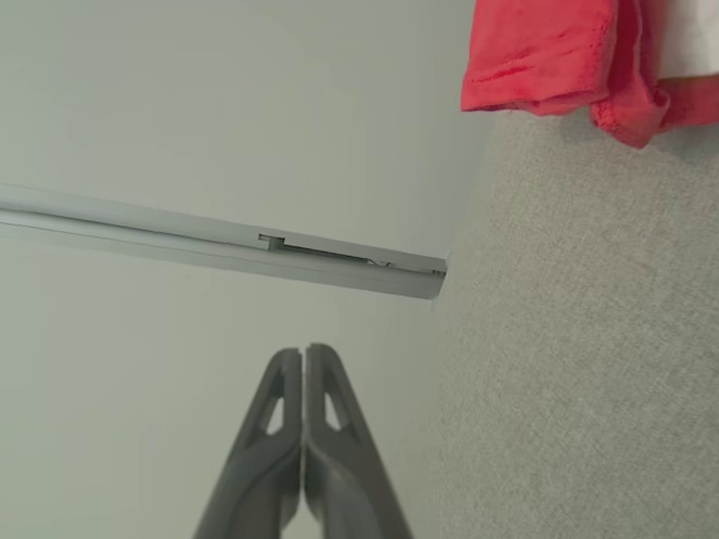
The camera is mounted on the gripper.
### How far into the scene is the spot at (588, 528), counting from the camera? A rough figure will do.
About 206 mm from the camera.

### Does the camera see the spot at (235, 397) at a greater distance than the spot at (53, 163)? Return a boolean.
True

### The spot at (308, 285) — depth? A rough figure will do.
The camera is 717 mm from the spot at (308, 285).

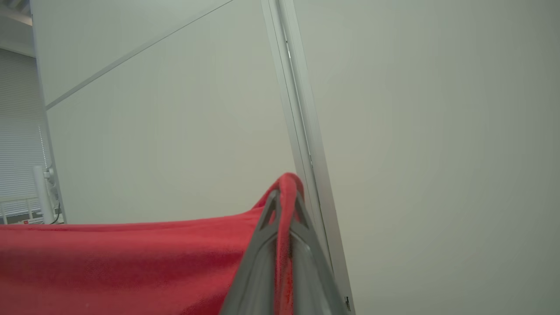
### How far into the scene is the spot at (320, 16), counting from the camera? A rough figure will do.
About 432 mm from the camera.

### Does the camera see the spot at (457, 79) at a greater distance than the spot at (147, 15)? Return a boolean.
False

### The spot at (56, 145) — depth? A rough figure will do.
The camera is 761 mm from the spot at (56, 145).

